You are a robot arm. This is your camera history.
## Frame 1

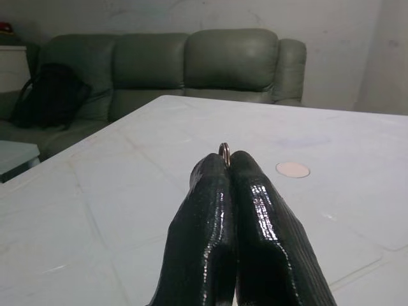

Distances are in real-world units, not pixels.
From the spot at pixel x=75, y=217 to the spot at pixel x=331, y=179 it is 342 millimeters.
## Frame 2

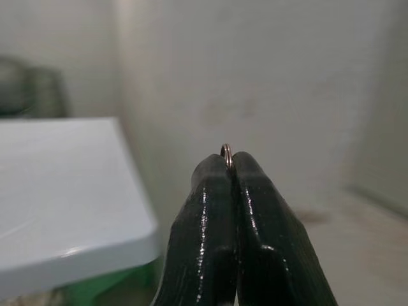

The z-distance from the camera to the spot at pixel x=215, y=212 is 63 millimeters.
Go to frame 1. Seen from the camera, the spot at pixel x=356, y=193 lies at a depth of 342 millimeters.
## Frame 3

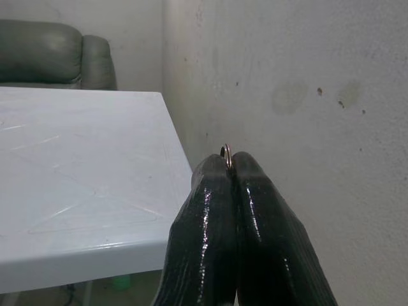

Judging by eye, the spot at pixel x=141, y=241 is 269 millimeters from the camera.
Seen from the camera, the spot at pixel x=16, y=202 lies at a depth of 303 millimeters.
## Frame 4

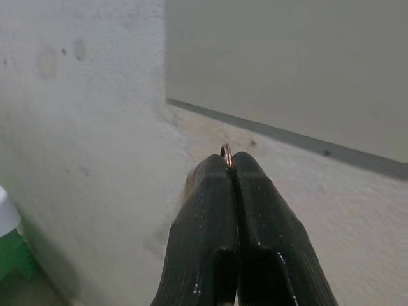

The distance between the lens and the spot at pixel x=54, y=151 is 485 millimeters.
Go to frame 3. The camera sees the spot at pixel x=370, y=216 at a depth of 239 millimeters.
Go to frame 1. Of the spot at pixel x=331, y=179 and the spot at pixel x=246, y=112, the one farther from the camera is the spot at pixel x=246, y=112.
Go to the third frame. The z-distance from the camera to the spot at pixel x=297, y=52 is 334 millimeters.
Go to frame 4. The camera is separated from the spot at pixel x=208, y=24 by 185 millimeters.
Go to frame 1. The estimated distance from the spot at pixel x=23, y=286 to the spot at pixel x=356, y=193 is 377 millimeters.
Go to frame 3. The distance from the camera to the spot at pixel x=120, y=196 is 327 millimeters.
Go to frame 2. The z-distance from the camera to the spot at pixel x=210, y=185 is 72 millimeters.
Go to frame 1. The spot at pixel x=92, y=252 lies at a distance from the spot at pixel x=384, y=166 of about 432 millimeters.
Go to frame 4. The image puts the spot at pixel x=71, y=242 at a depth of 637 millimeters.
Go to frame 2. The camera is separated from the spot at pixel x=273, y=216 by 64 millimeters.
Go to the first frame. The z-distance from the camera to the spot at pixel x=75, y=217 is 297 millimeters.
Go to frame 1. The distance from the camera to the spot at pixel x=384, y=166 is 412 millimeters.
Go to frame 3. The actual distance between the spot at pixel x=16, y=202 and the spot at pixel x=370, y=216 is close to 377 millimeters.
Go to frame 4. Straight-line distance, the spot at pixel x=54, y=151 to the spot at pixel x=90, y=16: 303 millimeters.
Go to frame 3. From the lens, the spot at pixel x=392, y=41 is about 211 millimeters away.
